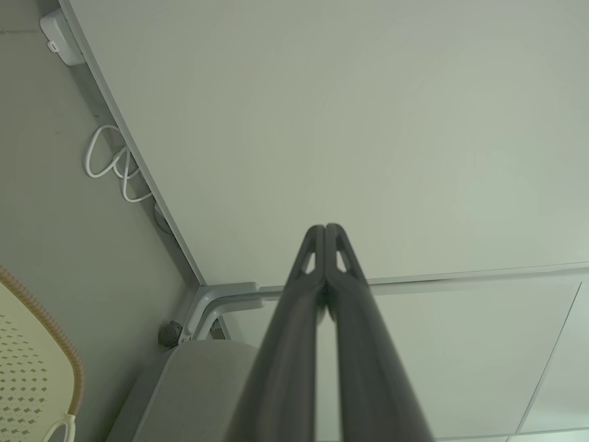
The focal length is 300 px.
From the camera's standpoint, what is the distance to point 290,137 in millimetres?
678

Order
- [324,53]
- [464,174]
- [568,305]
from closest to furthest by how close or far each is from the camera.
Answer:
1. [324,53]
2. [464,174]
3. [568,305]

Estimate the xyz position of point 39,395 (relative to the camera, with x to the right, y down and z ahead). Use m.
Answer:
(-0.353, 0.242, 0.448)

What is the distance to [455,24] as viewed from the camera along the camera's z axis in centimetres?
50.5

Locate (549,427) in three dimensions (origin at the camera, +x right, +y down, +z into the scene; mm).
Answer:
(1230, 1014, 1290)

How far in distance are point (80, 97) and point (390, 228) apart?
79.1 centimetres

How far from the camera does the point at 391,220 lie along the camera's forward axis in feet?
2.551

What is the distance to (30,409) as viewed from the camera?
0.439 metres

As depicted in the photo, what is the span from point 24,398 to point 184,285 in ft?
1.935

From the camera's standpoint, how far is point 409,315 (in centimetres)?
98.2

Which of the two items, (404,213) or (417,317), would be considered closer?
(404,213)

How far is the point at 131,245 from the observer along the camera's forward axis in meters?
0.817

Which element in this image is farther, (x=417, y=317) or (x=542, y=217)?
(x=417, y=317)

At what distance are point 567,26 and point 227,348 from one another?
3.179 feet

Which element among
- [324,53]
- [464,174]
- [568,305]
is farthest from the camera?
[568,305]

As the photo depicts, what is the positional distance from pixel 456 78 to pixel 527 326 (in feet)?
2.908

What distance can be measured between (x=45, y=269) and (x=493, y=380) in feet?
4.959

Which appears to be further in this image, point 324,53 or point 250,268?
point 250,268

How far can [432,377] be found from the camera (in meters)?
1.189

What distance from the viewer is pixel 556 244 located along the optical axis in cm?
75.1

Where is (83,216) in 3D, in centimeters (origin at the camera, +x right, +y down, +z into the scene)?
(-44.4, -1.0, 68.6)

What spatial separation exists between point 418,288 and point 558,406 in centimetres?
106.6

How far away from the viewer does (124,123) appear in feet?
2.325
